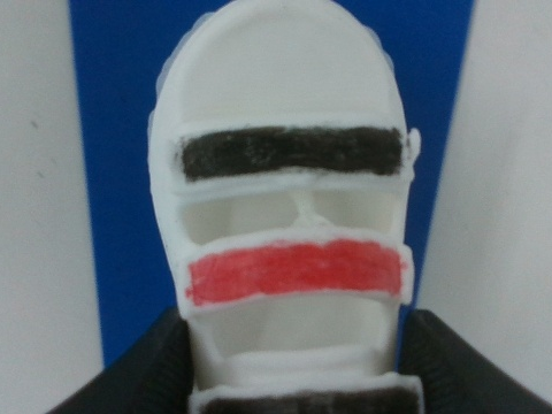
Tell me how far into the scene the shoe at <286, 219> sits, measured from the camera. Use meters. 0.104 meters
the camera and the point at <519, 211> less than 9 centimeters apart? no
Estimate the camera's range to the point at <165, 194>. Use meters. 0.109 meters
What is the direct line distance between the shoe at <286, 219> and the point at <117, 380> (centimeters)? 4.3 centimeters
